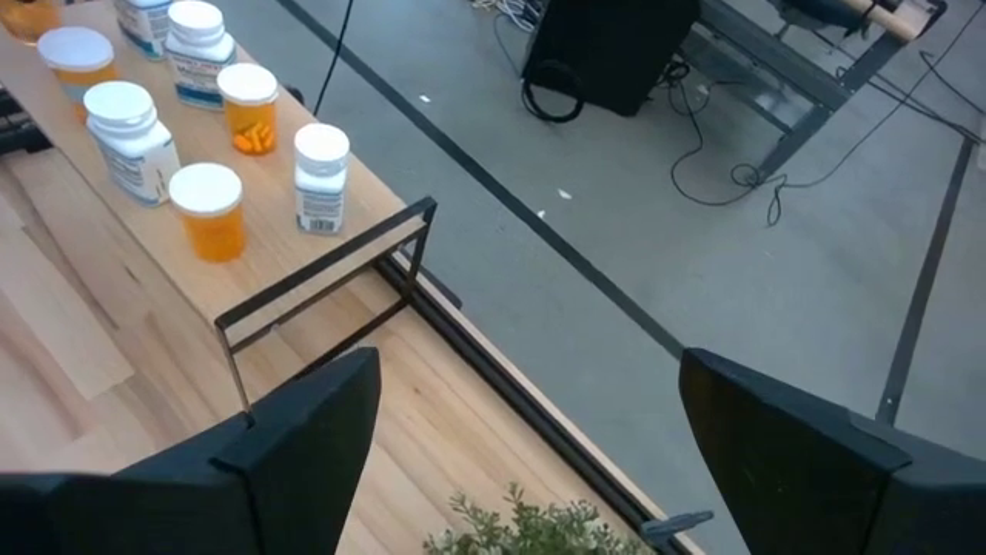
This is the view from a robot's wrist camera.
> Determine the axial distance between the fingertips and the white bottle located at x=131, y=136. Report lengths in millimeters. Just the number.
264
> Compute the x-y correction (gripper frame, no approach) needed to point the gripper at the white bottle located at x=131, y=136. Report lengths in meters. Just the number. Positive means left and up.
[0.261, 0.028]
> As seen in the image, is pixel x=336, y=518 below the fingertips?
yes
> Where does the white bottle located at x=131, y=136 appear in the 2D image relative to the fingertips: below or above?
above
